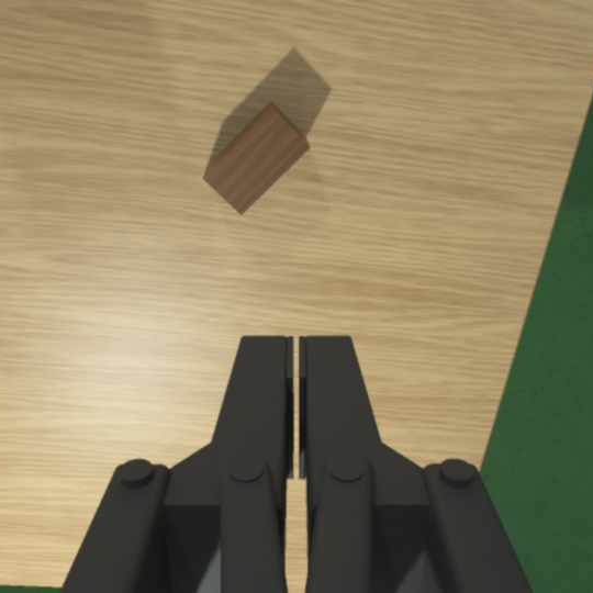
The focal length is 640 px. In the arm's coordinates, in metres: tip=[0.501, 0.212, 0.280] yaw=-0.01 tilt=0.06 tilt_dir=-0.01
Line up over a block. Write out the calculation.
Block: at (256, 158)
Spot straight below the gripper: (272, 175)
Gap right in the picture ≈ -0.007 m
Gap up in the picture ≈ 0.008 m
Picture right, in the arm's axes = (cos(yaw), sin(yaw)) = (cos(-0.01), sin(-0.01)) = (1.000, -0.010)
Picture up, in the arm's axes = (-sin(yaw), cos(yaw)) = (0.010, 1.000)
Move = gap right * picture right + gap up * picture up = -0.007 * (1.000, -0.010) + 0.008 * (0.010, 1.000) = (-0.007, 0.008) m
Target = tip + move = (0.501, 0.212) + (-0.007, 0.008) = (0.494, 0.220) m
Distance to move = sqrt((-0.007)^2 + 0.008^2) = 0.011 m
Lined up to begin with (within 0.02 m)? 0.011 < 0.02, so yes
